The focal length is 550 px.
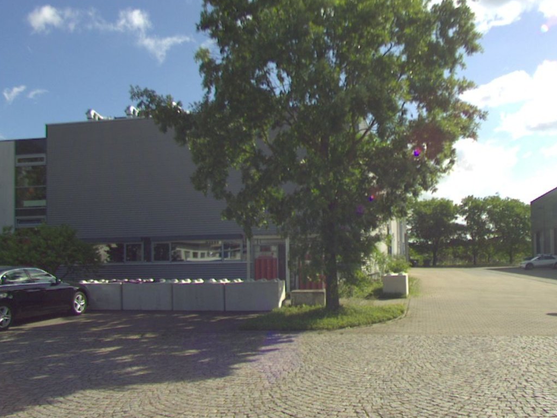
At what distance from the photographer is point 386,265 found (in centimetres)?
1398

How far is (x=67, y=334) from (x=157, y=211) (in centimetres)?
1671

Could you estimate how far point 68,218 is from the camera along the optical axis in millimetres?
29912

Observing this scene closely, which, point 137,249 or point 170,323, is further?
point 137,249

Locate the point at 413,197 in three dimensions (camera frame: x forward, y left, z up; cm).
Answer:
(1196, -299, 25)

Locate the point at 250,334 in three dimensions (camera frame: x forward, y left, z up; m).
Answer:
(11.27, 0.56, -2.54)

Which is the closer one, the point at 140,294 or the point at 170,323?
the point at 170,323

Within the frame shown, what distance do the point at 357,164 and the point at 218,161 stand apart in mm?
3981

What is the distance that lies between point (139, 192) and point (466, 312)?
1959 cm

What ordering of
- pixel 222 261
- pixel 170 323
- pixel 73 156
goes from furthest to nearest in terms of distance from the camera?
pixel 73 156, pixel 222 261, pixel 170 323

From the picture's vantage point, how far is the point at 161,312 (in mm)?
16156

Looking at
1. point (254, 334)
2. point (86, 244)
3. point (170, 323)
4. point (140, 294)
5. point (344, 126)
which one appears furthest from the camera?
point (86, 244)

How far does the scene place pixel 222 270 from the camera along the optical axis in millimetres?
27487

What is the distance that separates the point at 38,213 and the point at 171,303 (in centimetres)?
1767

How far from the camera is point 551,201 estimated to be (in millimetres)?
71603

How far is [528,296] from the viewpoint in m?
19.2

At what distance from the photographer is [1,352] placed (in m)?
10.1

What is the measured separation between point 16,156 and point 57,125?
291 centimetres

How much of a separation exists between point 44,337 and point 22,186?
2229cm

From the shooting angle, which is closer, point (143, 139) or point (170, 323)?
point (170, 323)

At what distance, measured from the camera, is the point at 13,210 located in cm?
3096

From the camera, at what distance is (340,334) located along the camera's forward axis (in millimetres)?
10867

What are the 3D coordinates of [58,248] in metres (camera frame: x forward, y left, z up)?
(23.89, 9.31, -1.65)
